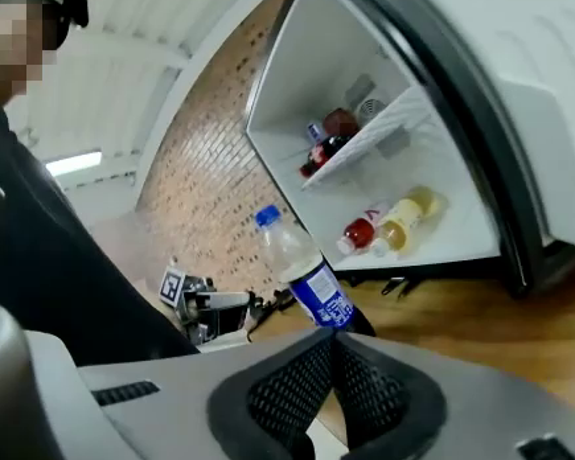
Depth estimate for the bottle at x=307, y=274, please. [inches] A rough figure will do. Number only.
9
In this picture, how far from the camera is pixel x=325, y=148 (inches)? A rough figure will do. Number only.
16
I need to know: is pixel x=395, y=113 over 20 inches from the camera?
No
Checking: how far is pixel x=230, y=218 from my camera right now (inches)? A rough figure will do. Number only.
71
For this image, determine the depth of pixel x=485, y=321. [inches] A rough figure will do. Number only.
5
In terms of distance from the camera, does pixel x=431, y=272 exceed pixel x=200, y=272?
No
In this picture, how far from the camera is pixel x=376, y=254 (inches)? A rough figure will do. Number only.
12
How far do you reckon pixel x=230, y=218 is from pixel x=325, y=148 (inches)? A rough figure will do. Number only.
59
